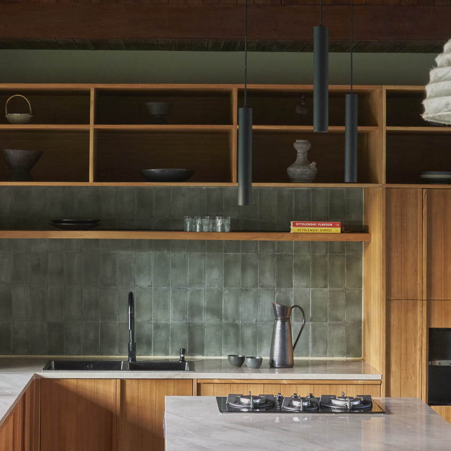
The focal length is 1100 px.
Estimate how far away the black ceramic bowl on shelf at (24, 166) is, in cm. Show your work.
Endpoints: (1, 151), (42, 151)
True size ≈ 22.9 cm
Size in pixels = 42 - 1 = 41 px
Distance = focal length × true size / size in pixels = 1100 × 22.9 / 41 = 614.4 cm
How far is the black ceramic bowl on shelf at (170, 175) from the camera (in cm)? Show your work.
Endpoints: (141, 174), (193, 174)
True size ≈ 28.3 cm
Size in pixels = 193 - 141 = 52 px
Distance = focal length × true size / size in pixels = 1100 × 28.3 / 52 = 598.7 cm
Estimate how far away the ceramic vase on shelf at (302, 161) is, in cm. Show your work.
Endpoints: (301, 139), (301, 182)
True size ≈ 23.5 cm
Size in pixels = 182 - 139 = 43 px
Distance = focal length × true size / size in pixels = 1100 × 23.5 / 43 = 601.2 cm
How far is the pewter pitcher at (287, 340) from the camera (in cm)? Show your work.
Endpoints: (289, 305), (285, 368)
True size ≈ 34.3 cm
Size in pixels = √((289 - 285)² + (368 - 305)²) = 63 px
Distance = focal length × true size / size in pixels = 1100 × 34.3 / 63 = 598.9 cm
